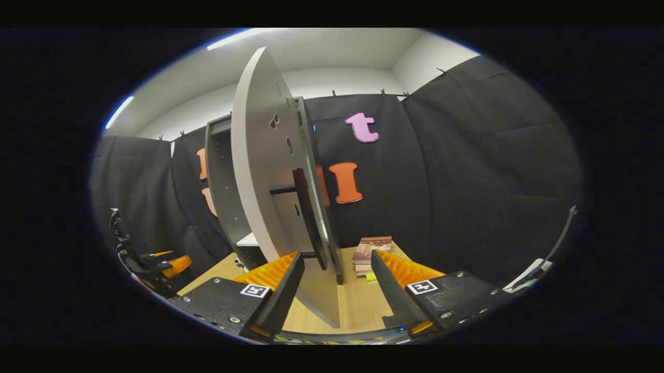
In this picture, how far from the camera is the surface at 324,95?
~1.027 m
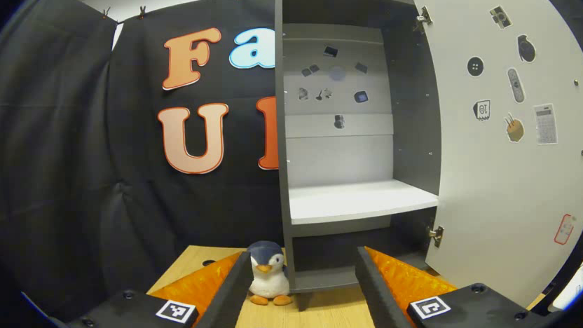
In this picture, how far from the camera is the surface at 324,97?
~0.695 m
